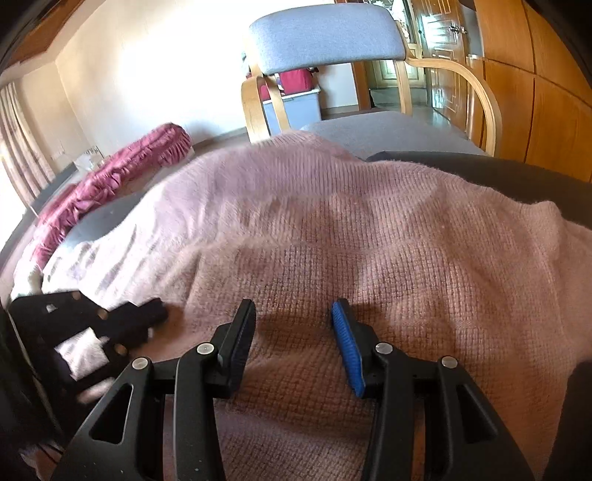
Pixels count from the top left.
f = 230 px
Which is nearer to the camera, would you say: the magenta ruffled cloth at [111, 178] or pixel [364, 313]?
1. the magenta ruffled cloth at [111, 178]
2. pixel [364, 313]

2

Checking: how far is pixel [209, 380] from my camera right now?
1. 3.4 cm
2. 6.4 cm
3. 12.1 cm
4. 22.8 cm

2

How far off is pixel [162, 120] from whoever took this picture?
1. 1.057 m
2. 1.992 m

2

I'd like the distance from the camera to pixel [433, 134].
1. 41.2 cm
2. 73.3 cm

1

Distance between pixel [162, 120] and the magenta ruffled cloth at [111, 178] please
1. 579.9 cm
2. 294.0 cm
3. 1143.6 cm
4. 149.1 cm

4

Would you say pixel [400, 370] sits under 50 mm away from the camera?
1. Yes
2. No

2

